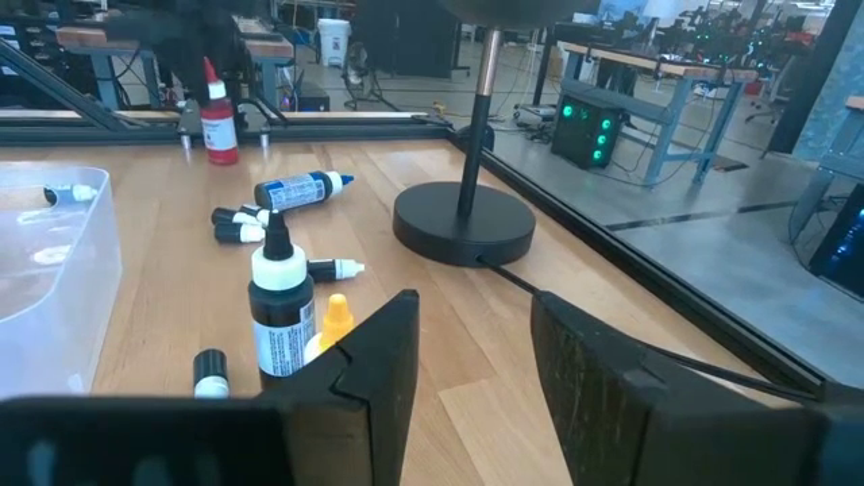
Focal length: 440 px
Lining my fingers up with the black bottle takes a sideways move of 8.8 cm to the left.
For the fingertips to be even with the black bottle, the arm must advance 10.7 cm.
